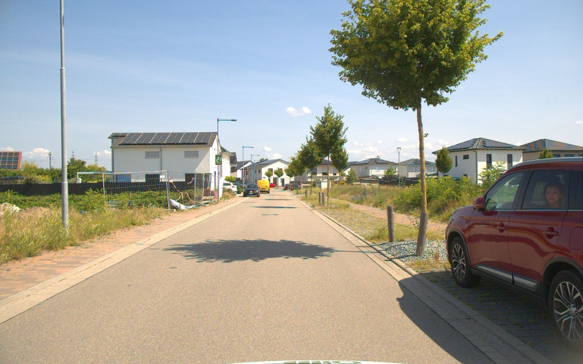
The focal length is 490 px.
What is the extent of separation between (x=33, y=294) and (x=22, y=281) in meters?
0.85

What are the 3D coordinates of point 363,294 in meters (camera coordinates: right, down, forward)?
(0.90, 1.48, 6.55)

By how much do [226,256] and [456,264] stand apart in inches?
179

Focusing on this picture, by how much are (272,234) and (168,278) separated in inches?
264

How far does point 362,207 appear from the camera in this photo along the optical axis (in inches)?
1113

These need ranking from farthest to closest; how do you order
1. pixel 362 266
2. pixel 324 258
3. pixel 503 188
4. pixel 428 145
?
pixel 428 145 > pixel 324 258 > pixel 362 266 > pixel 503 188

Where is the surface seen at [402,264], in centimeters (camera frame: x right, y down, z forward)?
(192, 147, 888)

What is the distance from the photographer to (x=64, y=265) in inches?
339

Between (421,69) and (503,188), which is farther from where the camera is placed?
(421,69)

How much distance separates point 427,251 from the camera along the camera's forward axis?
9671 mm

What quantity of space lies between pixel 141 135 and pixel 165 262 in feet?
176

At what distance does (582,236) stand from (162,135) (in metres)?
58.7

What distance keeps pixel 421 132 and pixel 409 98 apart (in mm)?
748

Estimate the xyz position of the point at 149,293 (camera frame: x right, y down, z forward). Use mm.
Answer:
(-1991, 1474, 6636)

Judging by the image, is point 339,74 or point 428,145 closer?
point 428,145

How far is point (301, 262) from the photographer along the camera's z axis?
9.21m

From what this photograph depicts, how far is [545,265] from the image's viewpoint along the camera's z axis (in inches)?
188

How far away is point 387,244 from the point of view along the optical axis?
36.8ft

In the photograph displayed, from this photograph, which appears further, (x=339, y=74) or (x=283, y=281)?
(x=339, y=74)

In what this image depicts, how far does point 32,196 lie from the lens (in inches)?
2123

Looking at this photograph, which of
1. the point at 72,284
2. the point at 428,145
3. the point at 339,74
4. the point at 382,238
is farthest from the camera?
the point at 382,238

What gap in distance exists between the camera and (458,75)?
32.2 feet

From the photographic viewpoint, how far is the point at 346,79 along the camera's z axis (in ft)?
36.7
